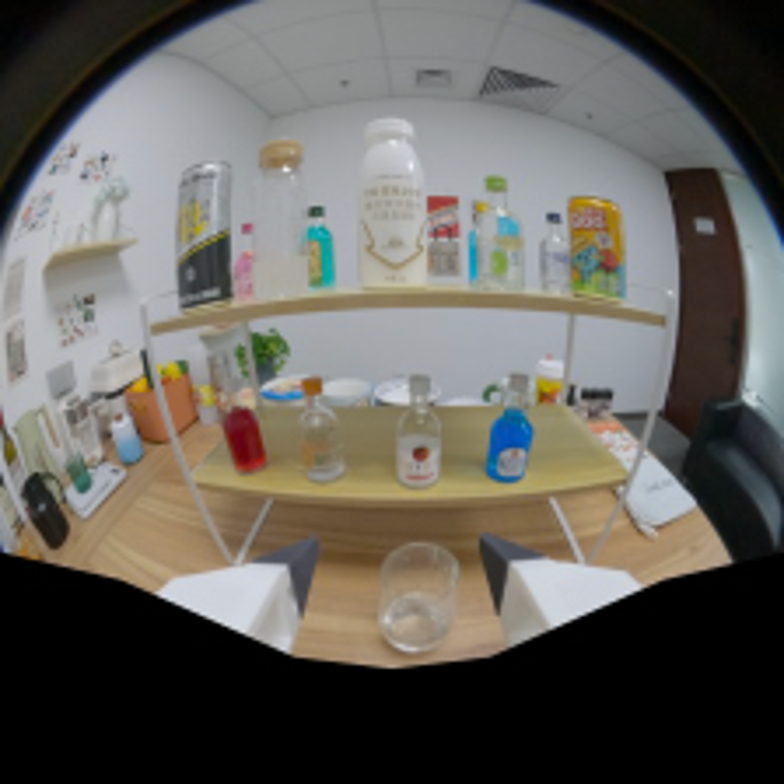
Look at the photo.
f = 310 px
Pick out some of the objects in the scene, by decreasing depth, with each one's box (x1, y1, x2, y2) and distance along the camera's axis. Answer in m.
1. green potted plant: [234, 329, 290, 385]; 1.400 m
2. clear glass bottle: [231, 224, 256, 301]; 0.306 m
3. teal liquid bottle: [308, 206, 336, 290]; 0.297 m
4. two-tier wooden shelf: [144, 287, 676, 564]; 0.293 m
5. clear glass bottle: [539, 214, 570, 294]; 0.274 m
6. red liquid bottle: [224, 399, 266, 472]; 0.270 m
7. clear glass bottle: [301, 378, 346, 483]; 0.258 m
8. clear drinking glass: [378, 542, 458, 654]; 0.249 m
9. clear glass bottle: [396, 374, 441, 486]; 0.248 m
10. blue liquid bottle: [486, 374, 536, 483]; 0.248 m
11. clear glass bottle: [476, 175, 525, 290]; 0.192 m
12. black beverage can: [175, 161, 231, 308]; 0.191 m
13. clear glass bottle: [252, 140, 308, 301]; 0.191 m
14. white bottle: [357, 119, 427, 287]; 0.180 m
15. yellow beverage can: [567, 196, 626, 301]; 0.177 m

